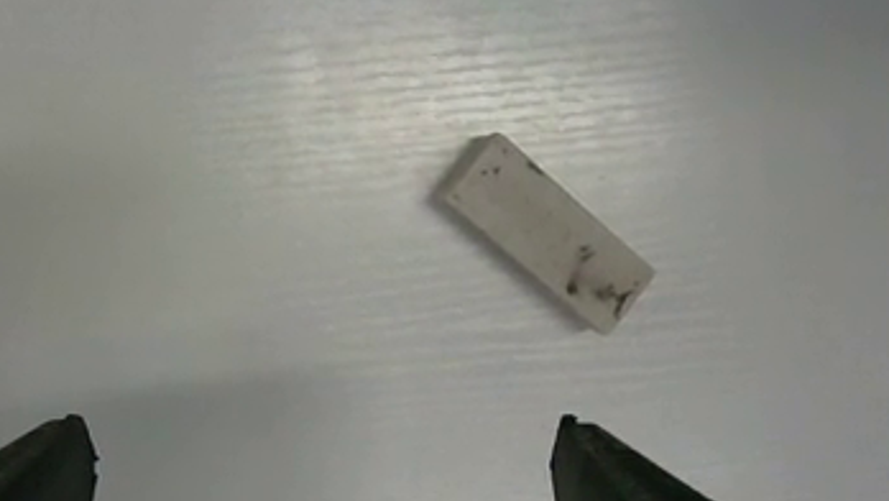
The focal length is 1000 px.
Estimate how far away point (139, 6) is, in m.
0.225
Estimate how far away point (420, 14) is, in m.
0.237
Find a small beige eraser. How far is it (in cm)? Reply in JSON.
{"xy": [540, 233], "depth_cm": 24.1}
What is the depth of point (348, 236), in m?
0.241
